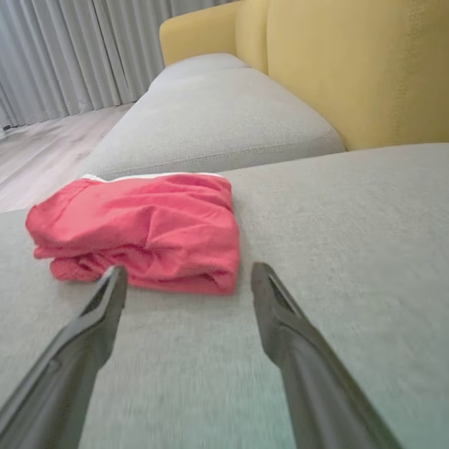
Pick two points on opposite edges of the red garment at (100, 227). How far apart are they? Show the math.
True size ≈ 14.5 cm
Edges: (25, 224), (238, 235)
Apparent size = √((238 − 25)² + (235 − 224)²) = 213 px
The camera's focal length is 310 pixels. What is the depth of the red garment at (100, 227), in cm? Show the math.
Depth = focal length × true size ÷ apparent size = 310 × 14.5 ÷ 213 = 21.1 cm
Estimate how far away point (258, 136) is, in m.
0.585
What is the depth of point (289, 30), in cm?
95.9
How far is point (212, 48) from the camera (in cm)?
246.0
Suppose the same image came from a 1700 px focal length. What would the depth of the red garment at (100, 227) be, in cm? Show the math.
Depth = focal length × true size ÷ apparent size = 1700 × 14.5 ÷ 213 = 115.7 cm
